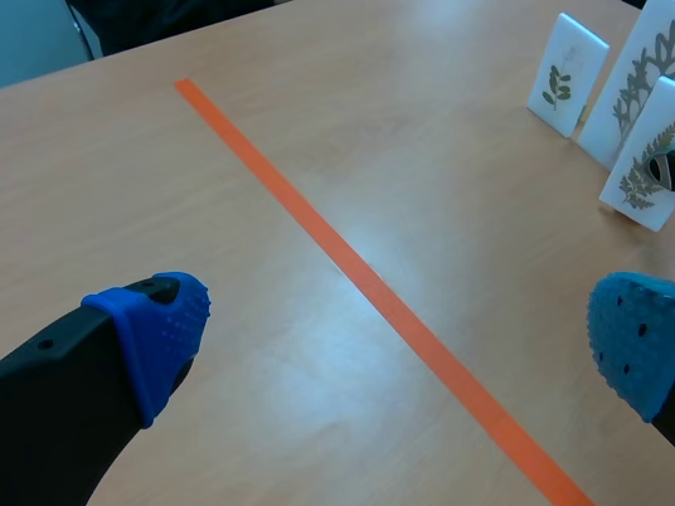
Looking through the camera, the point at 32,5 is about 912 millimeters away.
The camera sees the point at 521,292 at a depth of 358 millimeters.
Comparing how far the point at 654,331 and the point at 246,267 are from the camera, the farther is the point at 246,267.
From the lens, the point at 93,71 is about 528 millimeters away.
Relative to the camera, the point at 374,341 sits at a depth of 337 millimeters.
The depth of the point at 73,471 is 76 millimeters.
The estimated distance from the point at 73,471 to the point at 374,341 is 271 millimeters.
